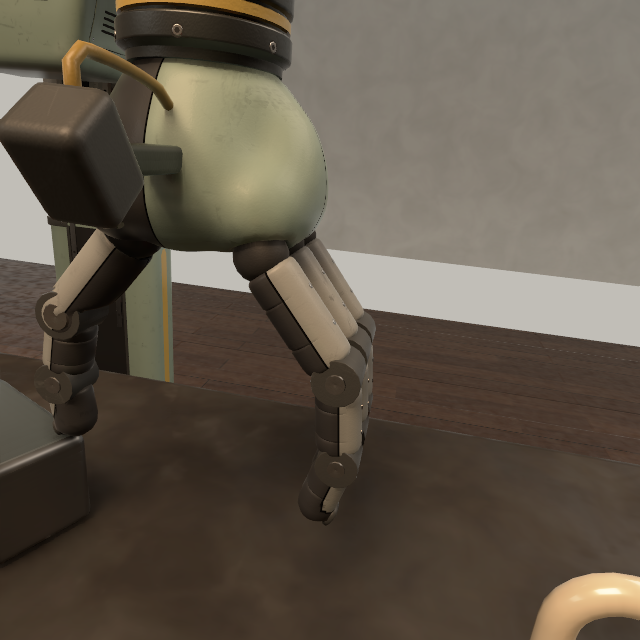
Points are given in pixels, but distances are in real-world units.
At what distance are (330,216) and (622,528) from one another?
5.468 meters

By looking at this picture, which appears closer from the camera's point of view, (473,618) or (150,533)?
(473,618)

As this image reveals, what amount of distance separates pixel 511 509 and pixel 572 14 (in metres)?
5.643

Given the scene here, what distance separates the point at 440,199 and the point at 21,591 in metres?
5.463

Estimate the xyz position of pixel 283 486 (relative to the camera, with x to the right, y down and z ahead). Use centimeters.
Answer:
(-2.1, 9.8, 28.8)

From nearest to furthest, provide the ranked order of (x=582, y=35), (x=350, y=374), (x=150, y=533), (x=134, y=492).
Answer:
(x=350, y=374) < (x=150, y=533) < (x=134, y=492) < (x=582, y=35)

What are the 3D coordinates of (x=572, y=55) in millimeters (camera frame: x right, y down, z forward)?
(2395, -2509, 4646)

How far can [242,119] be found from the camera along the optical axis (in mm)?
154

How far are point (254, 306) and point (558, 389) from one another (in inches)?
79.21

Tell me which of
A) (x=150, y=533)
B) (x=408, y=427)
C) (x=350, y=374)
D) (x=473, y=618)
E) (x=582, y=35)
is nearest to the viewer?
(x=350, y=374)

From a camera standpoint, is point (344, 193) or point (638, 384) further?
point (344, 193)

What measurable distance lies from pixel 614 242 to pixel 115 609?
5.863 meters

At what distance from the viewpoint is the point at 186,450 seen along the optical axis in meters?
0.313

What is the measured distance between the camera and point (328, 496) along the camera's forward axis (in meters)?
0.183

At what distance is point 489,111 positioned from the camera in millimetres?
4933

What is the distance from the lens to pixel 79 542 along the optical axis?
0.237 m

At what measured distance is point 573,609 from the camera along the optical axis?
0.445 feet

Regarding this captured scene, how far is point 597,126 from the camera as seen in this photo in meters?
4.784

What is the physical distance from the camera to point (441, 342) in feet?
10.251

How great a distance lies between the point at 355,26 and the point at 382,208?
182.5 cm

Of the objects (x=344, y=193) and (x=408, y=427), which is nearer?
(x=408, y=427)

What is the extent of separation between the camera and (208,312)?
330.7 centimetres

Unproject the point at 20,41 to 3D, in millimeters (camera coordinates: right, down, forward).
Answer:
(-422, -393, 691)
